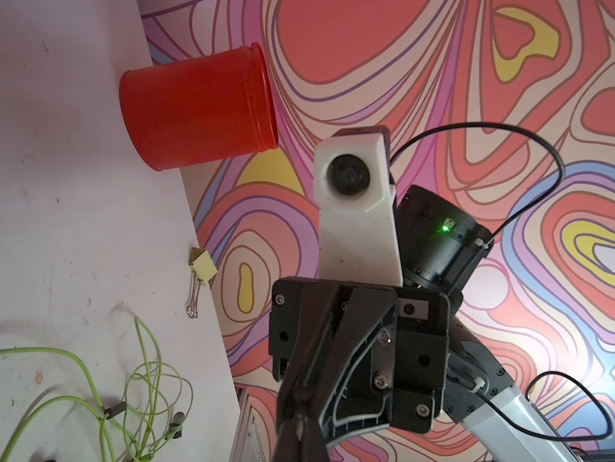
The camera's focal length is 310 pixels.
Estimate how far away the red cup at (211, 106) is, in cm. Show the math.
Physical size ~ 15.7 cm
Edges: (126, 125), (270, 94)
Apparent size = sqrt((270 - 126)**2 + (125 - 94)**2) = 147 px
Depth = focal length * physical size / apparent size = 310 * 15.7 / 147 = 33.1 cm
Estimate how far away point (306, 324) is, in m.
0.144
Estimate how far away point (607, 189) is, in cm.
51.2
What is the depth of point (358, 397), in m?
0.154
